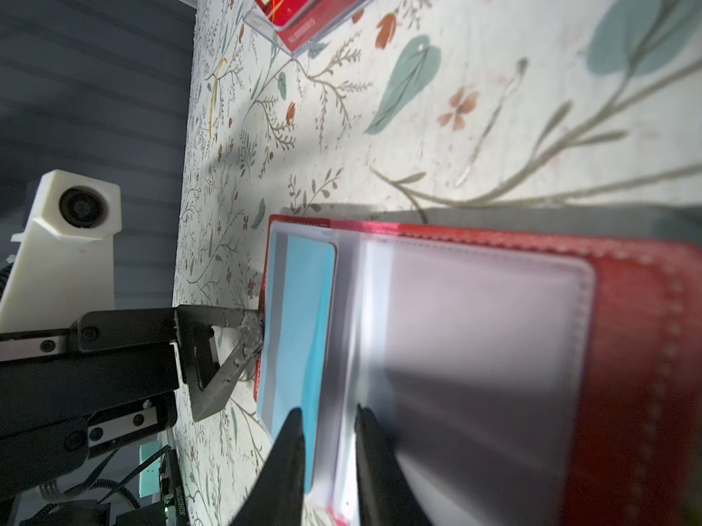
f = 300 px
> Gripper needs to face the red card holder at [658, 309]. What's the shift across and up/down?
5.0 cm to the right, then 6.1 cm up
> Need depth of the red card holder from the camera.
4.4 cm
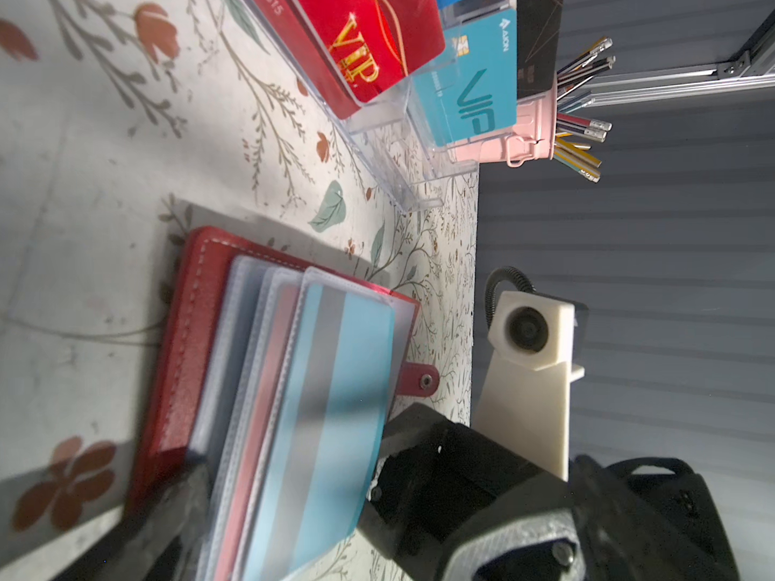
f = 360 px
> Gripper needs to face the teal VIP card. What's the shift across and up/down?
4.9 cm to the right, then 7.9 cm up
> Need depth of the teal VIP card from the camera.
20.9 cm
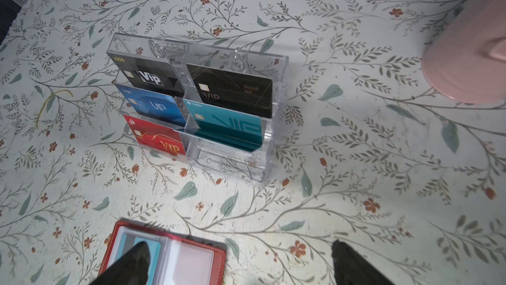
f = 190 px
> Gripper needs to face the credit card at [238, 91]. What's the shift across and up/down?
0.2 cm to the left, then 4.9 cm up
> Need depth of the credit card at [238, 91] from the camera.
18.6 cm
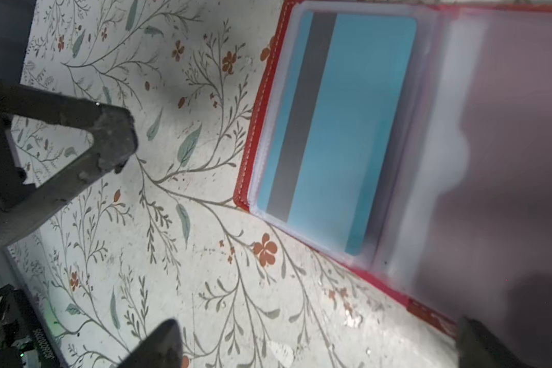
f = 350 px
> Gripper needs to face the teal credit card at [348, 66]. What's the shift across and up/down?
1.2 cm to the right, then 5.0 cm up
> Need depth of the teal credit card from the camera.
14.0 cm
